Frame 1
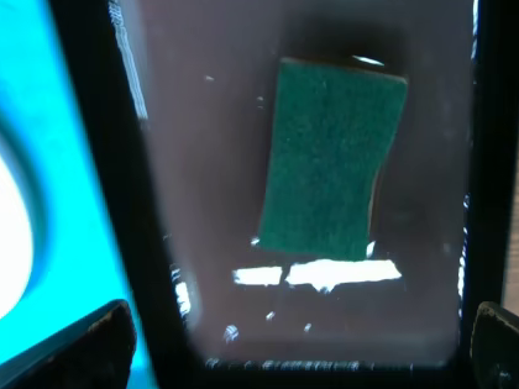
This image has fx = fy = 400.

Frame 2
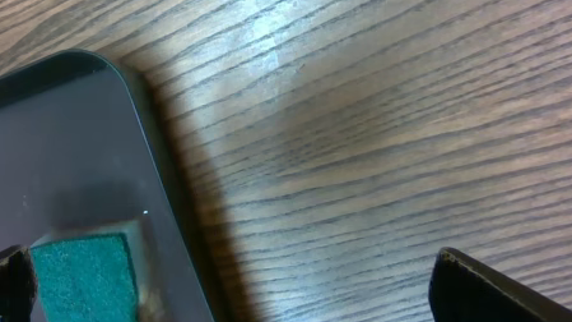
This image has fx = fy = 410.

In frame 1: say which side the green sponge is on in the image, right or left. right
